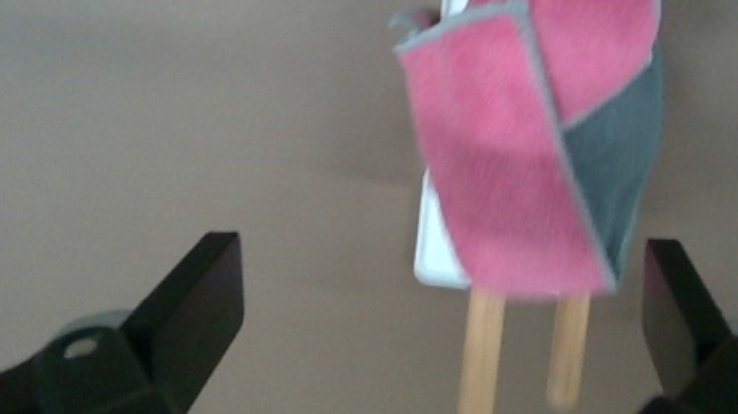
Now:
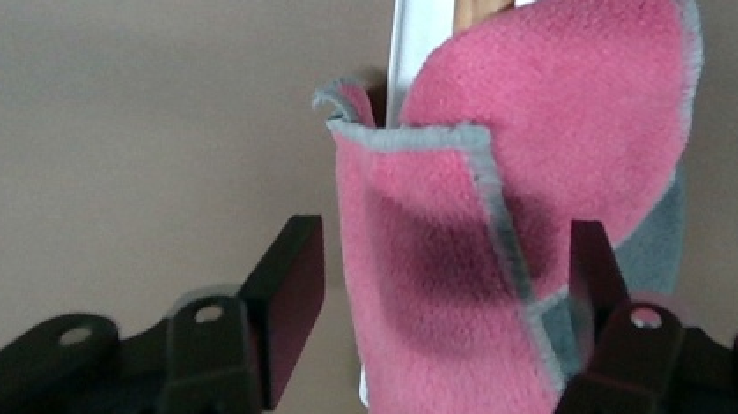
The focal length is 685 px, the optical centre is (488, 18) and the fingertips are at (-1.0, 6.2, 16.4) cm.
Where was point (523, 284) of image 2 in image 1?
[549, 109]
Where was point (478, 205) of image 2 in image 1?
[520, 52]
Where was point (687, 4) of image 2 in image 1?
out of view
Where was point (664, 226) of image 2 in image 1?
[646, 95]
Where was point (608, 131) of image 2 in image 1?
[604, 11]
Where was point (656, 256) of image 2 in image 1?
[641, 119]
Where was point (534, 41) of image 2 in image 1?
out of view
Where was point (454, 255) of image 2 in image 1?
[504, 88]
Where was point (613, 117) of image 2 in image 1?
[607, 2]
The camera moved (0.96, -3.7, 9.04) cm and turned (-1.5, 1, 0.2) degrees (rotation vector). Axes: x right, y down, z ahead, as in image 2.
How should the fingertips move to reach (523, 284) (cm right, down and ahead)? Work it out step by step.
In image 1: (549, 109)
Lens distortion: small
With the camera's turn undone = (549, 109) rotated by (1.5, -1, -0.2) degrees = (537, 91)
Shift in y = 91 - 284 = -193 px
Pixels from centre = 91 - 18 = 73 px
Depth = (focal length × move down - pixels from centre × move ahead) / shift = (685 × (-3.7) - 73 × 9.04) / (-193) = (-2534.5 - 659.92) / (-193) = -3194.42 / (-193) = 16.6 cm
Right of the camera = (x - centre x) × depth / focal length = (523 - 488) × 16.6 / 685 = 0.8 cm
Down from the camera = (y - centre y) × depth / focal length = (284 - 18) × 16.6 / 685 = 6.4 cm
Offset = (right, down, depth) - fingertips = (0.8, 6.4, 16.6) - (-1.0, 6.2, 16.4) = (1.8, 0.2, 0.2) cm
Would closing now pinch that exact spot? yes
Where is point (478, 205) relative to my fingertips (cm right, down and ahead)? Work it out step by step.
In image 1: (520, 52)
Lens distortion: small
With the camera's turn undone = (520, 52) rotated by (1.5, -1, -0.2) degrees = (508, 34)
Shift in y = 34 - 205 = -171 px
Pixels from centre = 34 - 18 = 16 px
Depth = (focal length × move down - pixels from centre × move ahead) / shift = (685 × (-3.7) - 16 × 9.04) / (-171) = (-2534.5 - 144.64) / (-171) = -2679.14 / (-171) = 15.7 cm
Right of the camera = (x - centre x) × depth / focal length = (478 - 488) × 15.7 / 685 = -0.2 cm
Down from the camera = (y - centre y) × depth / focal length = (205 - 18) × 15.7 / 685 = 4.3 cm
Offset = (right, down, depth) - fingertips = (-0.2, 4.3, 15.7) - (-1.0, 6.2, 16.4) = (0.8, -1.9, -0.7) cm
Would closing now pinch that exact spot? no
